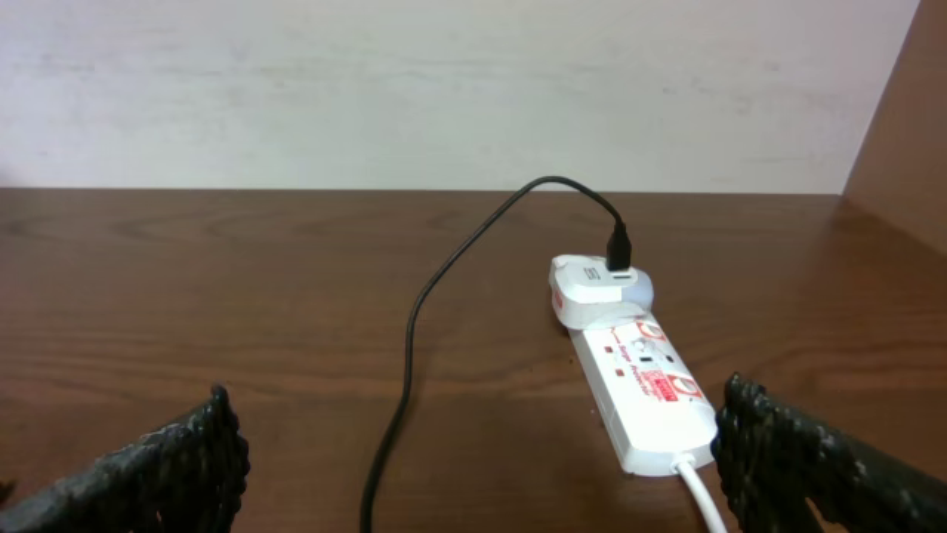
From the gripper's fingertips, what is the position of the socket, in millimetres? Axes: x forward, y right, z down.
(216, 109, 38)
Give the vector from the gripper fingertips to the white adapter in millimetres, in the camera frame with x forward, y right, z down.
(250, 90, -20)
